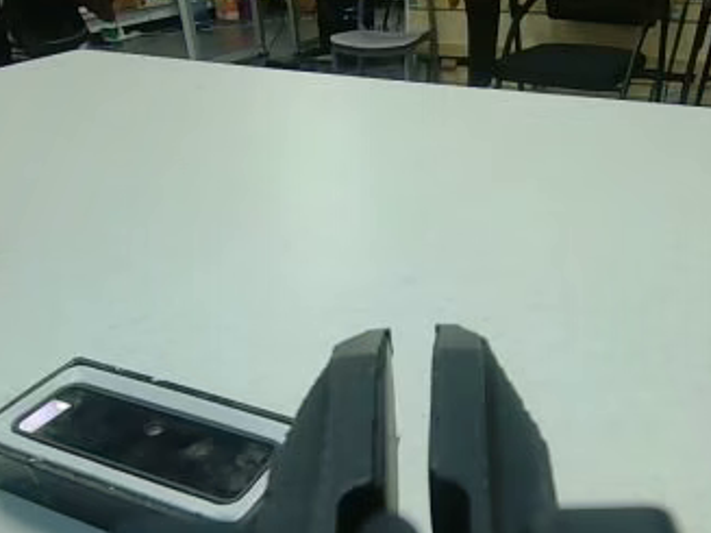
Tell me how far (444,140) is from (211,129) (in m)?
0.204

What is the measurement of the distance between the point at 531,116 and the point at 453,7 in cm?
283.5

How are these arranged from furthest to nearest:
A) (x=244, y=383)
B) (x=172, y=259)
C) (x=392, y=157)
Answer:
(x=392, y=157) > (x=172, y=259) > (x=244, y=383)

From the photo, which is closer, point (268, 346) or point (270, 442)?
point (270, 442)

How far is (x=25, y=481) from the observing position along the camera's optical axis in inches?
7.91

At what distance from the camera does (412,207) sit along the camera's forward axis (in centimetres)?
42.0

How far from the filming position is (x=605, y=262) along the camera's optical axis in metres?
0.341

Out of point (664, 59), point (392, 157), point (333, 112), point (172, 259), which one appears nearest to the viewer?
point (172, 259)

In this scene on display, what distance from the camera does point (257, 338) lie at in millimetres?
294

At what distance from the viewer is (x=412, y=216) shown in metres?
0.409

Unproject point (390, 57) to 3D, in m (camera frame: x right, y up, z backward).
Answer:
(0.166, 0.938, -3.126)

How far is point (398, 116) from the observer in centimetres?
60.2

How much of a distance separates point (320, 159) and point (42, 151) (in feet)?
0.761

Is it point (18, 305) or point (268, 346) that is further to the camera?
point (18, 305)

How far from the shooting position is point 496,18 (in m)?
2.731

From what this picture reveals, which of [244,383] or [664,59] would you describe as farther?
[664,59]

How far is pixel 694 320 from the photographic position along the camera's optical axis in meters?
0.285

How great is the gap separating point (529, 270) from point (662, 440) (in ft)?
0.440

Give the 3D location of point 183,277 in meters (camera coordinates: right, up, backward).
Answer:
(-0.090, -0.007, -0.353)

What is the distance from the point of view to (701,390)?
0.786 ft

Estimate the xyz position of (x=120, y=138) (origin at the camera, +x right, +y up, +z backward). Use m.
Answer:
(-0.197, 0.105, -0.587)

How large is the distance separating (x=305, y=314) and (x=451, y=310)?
0.229ft

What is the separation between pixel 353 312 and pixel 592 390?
0.389ft
